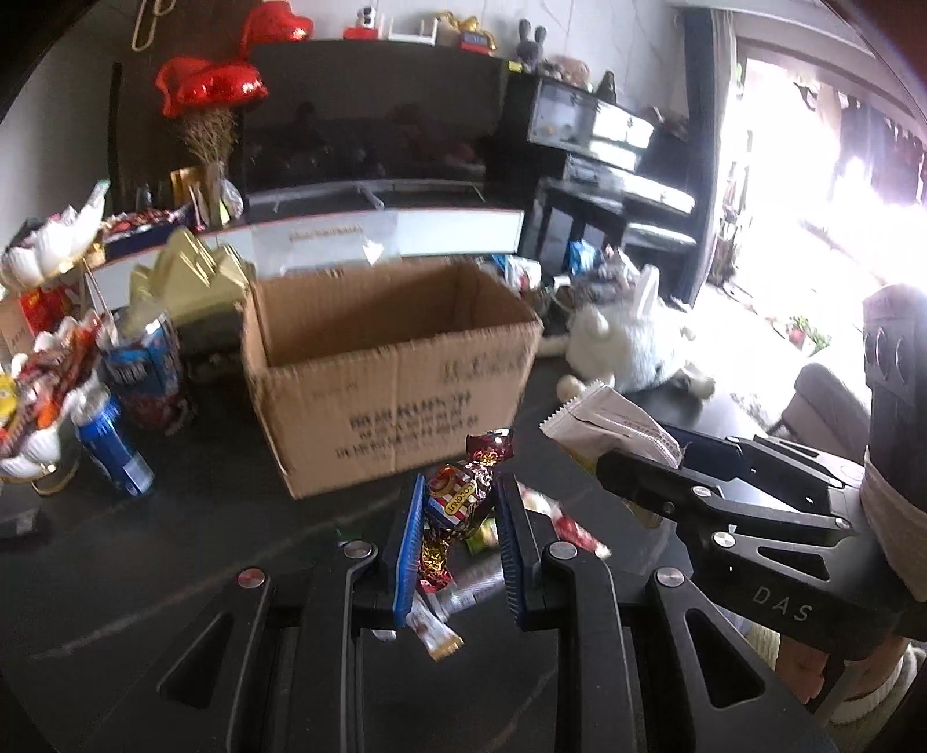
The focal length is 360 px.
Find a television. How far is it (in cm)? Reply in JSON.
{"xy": [346, 110], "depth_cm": 109.2}
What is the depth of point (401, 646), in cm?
21.7
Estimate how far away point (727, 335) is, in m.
1.925
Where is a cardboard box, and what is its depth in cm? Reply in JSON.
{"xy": [371, 369], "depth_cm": 23.5}
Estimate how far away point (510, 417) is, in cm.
36.0
